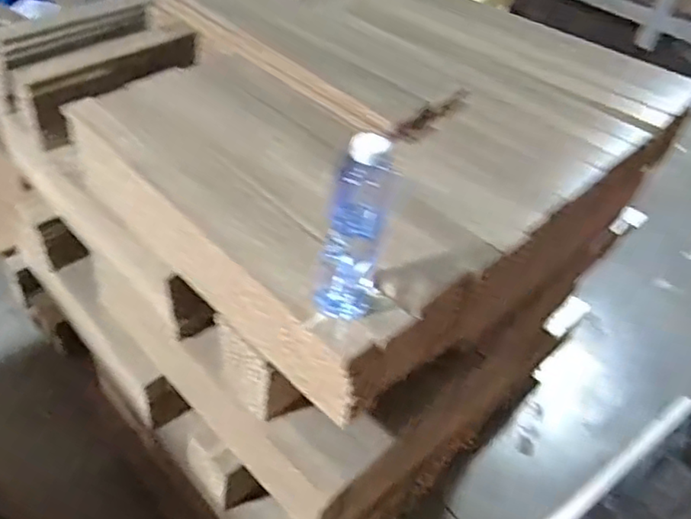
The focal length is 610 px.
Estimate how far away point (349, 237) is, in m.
0.633
